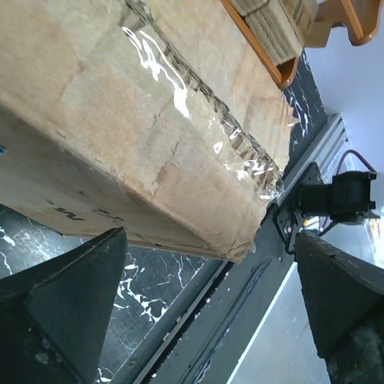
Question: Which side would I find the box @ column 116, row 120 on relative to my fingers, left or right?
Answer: left

